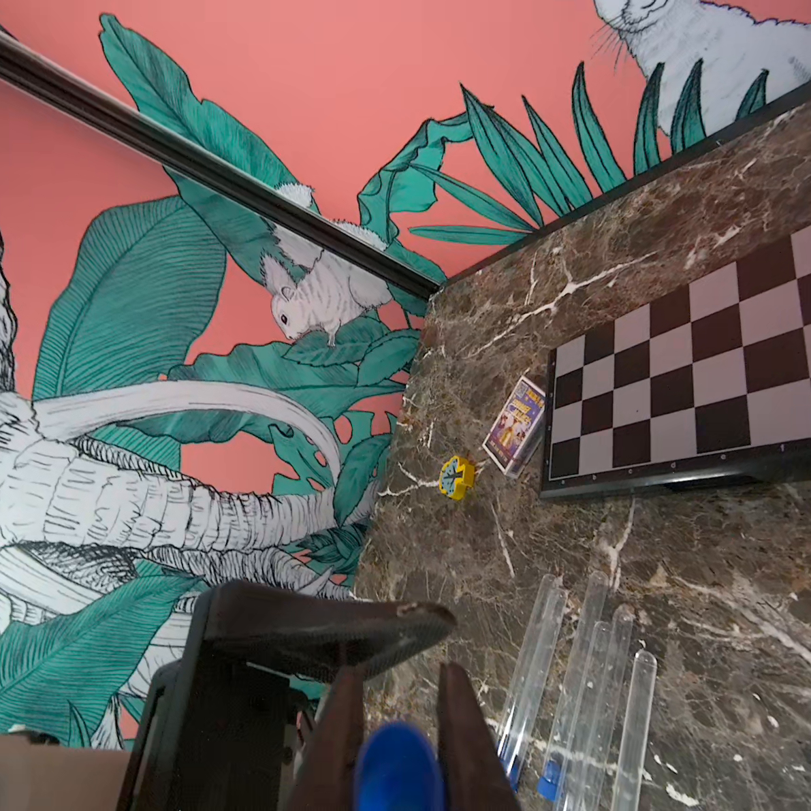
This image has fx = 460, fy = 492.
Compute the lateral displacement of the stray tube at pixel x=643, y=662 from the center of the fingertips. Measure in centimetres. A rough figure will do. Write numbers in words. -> Right seventeen centimetres.
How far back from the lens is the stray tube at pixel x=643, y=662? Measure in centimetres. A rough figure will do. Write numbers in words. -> Thirty-two centimetres.
